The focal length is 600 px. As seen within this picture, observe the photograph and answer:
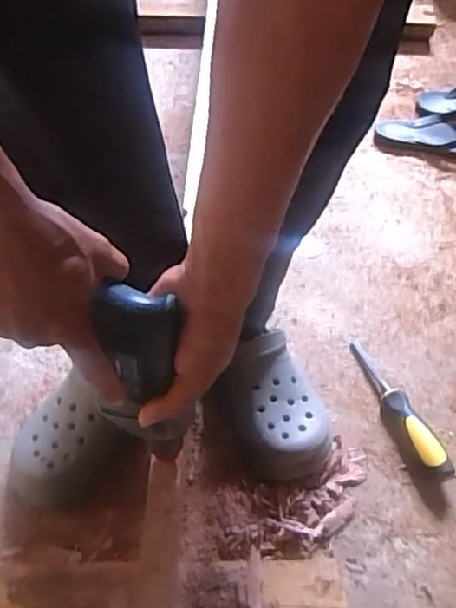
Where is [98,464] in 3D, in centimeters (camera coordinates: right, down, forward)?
(-14.8, 18.4, 67.2)

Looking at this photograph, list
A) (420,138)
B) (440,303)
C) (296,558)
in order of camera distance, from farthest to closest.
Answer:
(420,138)
(440,303)
(296,558)

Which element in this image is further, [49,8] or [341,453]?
[341,453]

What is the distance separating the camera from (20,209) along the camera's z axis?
1.168ft

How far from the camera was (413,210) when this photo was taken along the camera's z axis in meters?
1.066

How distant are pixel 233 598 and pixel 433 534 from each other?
0.247 m

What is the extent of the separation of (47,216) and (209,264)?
0.353ft

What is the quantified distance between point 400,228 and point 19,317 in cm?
79.5

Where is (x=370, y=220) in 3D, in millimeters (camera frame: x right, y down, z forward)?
(241, -137, 1049)

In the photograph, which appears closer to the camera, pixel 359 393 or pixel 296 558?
pixel 296 558

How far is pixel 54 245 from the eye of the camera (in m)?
0.374

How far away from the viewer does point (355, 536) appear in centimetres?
66.0

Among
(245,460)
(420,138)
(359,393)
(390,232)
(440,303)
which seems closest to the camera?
(245,460)

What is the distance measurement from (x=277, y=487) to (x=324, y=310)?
314mm

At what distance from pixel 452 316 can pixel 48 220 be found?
69.2 cm

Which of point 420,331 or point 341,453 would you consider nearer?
point 341,453

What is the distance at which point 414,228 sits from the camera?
1035mm

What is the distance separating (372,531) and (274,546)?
4.60 inches

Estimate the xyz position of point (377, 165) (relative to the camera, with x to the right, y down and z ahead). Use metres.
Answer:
(0.274, -0.250, 1.149)

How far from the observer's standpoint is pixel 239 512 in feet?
2.152

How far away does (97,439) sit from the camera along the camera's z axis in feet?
2.227

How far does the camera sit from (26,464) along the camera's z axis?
0.657 meters

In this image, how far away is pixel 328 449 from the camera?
725 mm
